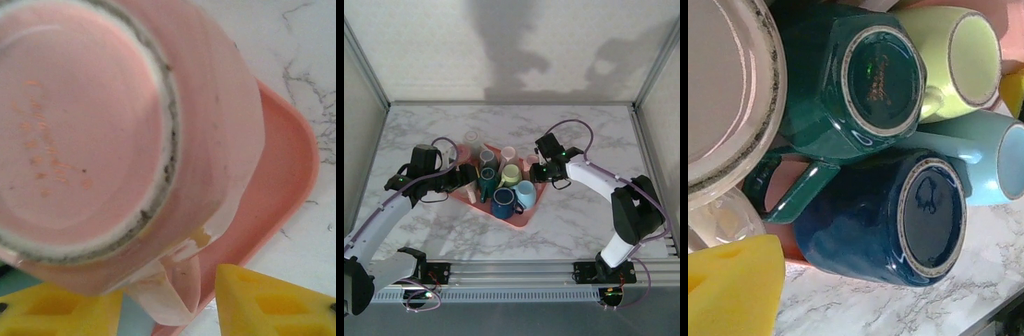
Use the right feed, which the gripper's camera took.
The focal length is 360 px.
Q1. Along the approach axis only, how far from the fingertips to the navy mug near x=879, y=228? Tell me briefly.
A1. Approx. 7.7 cm.

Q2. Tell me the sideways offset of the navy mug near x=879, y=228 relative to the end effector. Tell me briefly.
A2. Probably 1.6 cm to the left.

